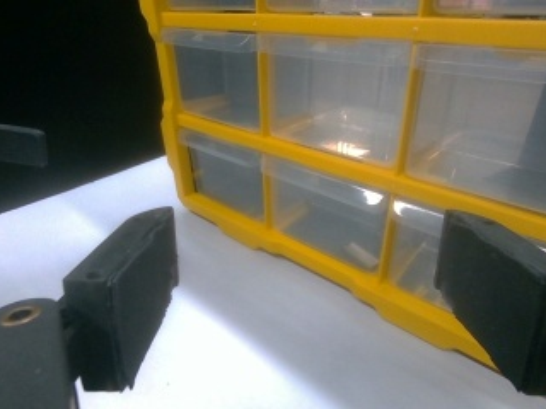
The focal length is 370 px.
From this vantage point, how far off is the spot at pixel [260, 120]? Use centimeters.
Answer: Around 31.9 cm.
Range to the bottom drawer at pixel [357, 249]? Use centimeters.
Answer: Around 30.5 cm.
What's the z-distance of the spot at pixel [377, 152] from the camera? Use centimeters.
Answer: Around 25.8 cm.
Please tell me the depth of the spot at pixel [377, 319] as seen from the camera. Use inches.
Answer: Around 11.7 in.
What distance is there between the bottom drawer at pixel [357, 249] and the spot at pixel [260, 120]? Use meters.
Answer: Around 0.137 m.
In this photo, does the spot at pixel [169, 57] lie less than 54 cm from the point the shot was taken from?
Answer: Yes.
